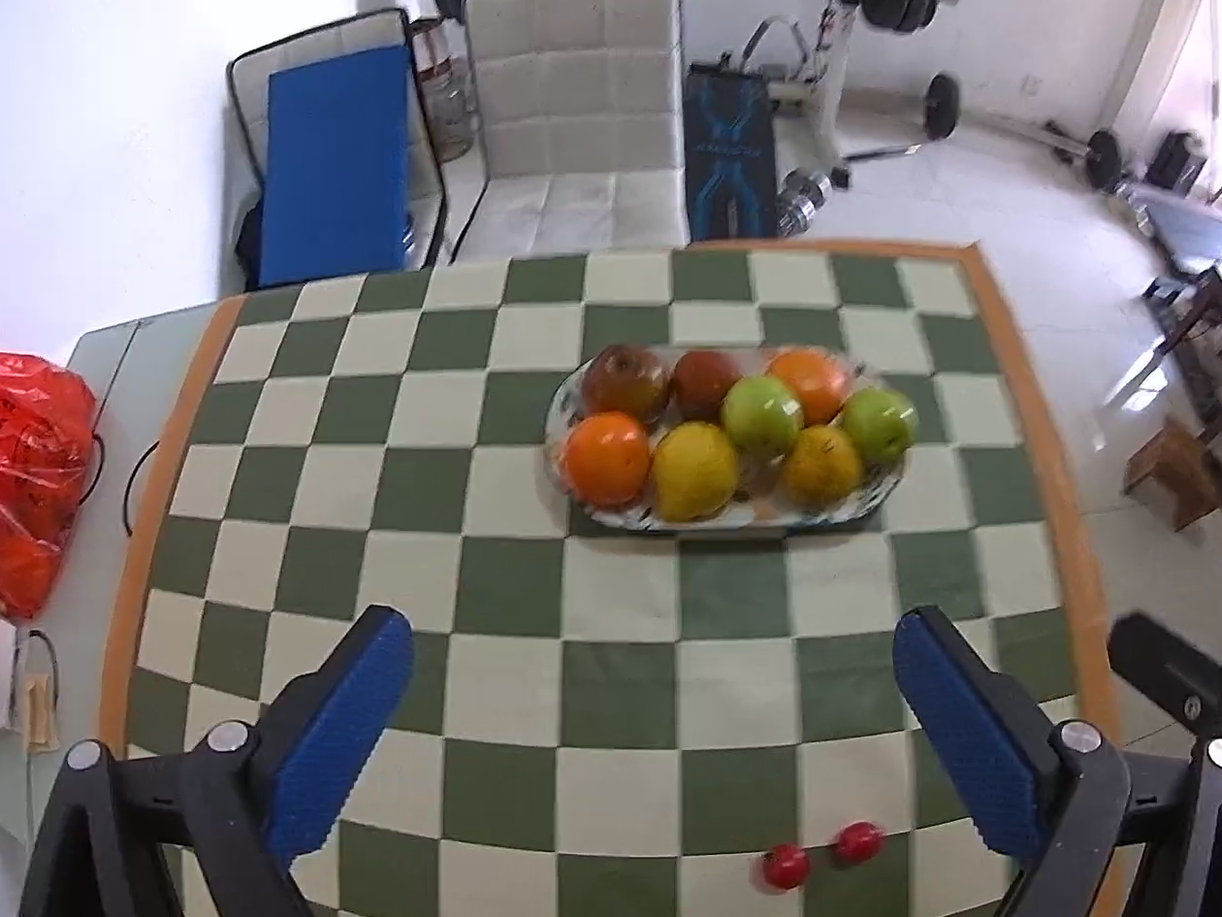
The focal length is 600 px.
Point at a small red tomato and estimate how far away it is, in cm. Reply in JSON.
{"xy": [787, 866], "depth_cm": 28.6}
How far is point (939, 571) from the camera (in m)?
0.402
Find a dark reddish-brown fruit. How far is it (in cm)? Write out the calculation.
Location: (626, 379)
Endpoints: (584, 375), (668, 389)
Apparent size = √((668 − 584)² + (389 − 375)²) = 85 px
Physical size ≈ 6.0 cm
Depth = focal length × physical size ÷ apparent size = 600 × 6.0 ÷ 85 = 42.4 cm
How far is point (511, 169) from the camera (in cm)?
108.5
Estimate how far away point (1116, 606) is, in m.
1.043
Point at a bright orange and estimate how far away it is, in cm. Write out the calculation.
Location: (609, 445)
Endpoints: (606, 412), (606, 506)
Apparent size = 506 − 412 = 94 px
Physical size ≈ 6.2 cm
Depth = focal length × physical size ÷ apparent size = 600 × 6.2 ÷ 94 = 39.6 cm
